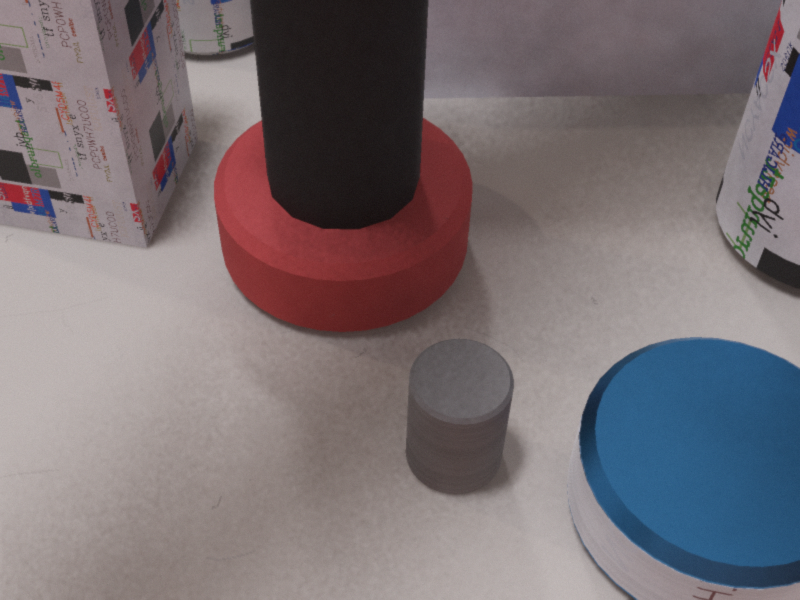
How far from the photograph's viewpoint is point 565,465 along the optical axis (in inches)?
14.07

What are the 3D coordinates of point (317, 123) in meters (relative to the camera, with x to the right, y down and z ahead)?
(-0.025, -0.054, 0.338)

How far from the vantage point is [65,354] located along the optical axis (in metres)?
0.381

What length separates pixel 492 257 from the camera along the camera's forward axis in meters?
0.414

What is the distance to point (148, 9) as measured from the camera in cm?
37.6

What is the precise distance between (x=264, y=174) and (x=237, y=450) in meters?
0.098

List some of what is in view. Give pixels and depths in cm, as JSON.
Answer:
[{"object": "cylinder", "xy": [457, 415], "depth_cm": 31.8}]

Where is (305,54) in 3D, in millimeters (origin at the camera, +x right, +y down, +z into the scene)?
(-27, -70, 320)

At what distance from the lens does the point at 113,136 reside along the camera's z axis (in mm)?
371

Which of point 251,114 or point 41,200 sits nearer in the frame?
point 41,200

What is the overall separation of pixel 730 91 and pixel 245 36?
0.209 meters

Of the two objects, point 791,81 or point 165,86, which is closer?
point 791,81

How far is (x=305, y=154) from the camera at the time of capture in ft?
1.151

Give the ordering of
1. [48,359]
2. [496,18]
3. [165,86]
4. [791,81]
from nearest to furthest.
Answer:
[791,81] < [48,359] < [165,86] < [496,18]

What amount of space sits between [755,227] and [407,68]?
14.5 cm

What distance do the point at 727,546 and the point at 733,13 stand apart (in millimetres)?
236

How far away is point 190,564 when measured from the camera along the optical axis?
0.333 meters

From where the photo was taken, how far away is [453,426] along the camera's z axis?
0.319 meters
